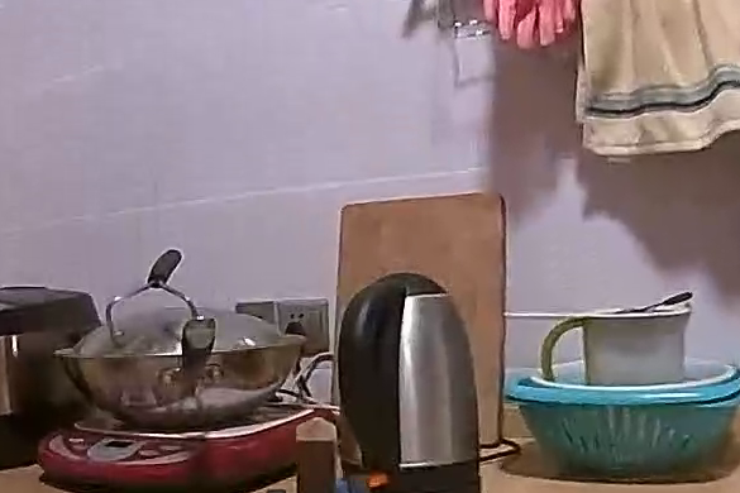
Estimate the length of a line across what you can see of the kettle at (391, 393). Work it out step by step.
Actual span: about 14.1 cm
Endpoints: (339, 399), (475, 385)
Apparent span = sqrt((475 - 339)^2 + (399 - 385)^2) = 137 px
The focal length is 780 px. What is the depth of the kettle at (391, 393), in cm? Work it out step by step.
Distance = focal length * actual span / apparent span = 780 * 14.1 / 137 = 80.3 cm
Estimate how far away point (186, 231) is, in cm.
133.3
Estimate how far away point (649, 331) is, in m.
0.827
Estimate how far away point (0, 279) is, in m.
1.551
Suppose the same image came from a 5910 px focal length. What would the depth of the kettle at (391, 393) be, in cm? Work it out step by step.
Distance = focal length * actual span / apparent span = 5910 * 14.1 / 137 = 608.3 cm
